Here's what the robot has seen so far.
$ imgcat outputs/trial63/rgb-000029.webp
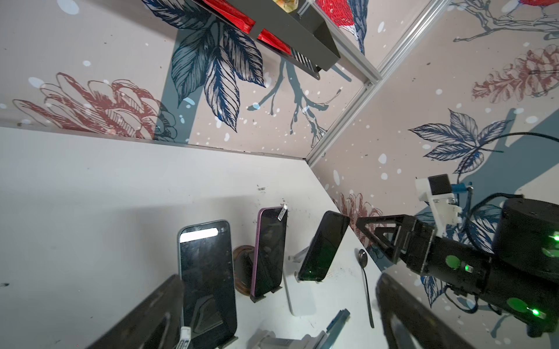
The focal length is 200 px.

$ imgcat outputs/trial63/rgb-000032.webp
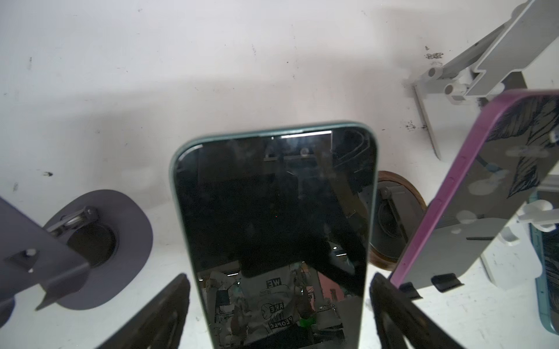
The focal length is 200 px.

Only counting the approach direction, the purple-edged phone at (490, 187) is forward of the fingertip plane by 0.03 m.
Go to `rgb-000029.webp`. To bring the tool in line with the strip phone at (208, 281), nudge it left.
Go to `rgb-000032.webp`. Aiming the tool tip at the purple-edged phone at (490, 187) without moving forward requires 0.12 m right and 0.03 m up.
